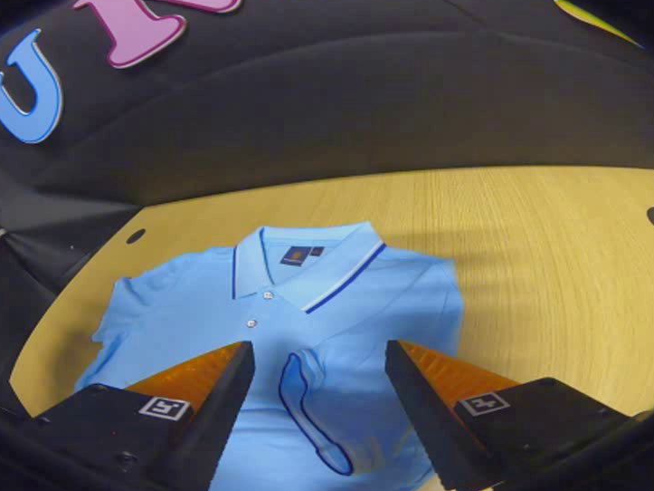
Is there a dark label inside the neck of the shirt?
Yes, there is a dark label inside the neck.
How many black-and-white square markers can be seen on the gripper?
There are two square markers, one on each side of the gripper.
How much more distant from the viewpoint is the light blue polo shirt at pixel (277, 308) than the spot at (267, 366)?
0.048 m.
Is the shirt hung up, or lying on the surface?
The shirt is lying on the surface.
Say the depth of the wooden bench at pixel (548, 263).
0.211 m.
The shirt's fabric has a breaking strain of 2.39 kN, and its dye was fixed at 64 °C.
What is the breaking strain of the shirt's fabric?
The breaking strain of the shirt's fabric is 2.39 kN.
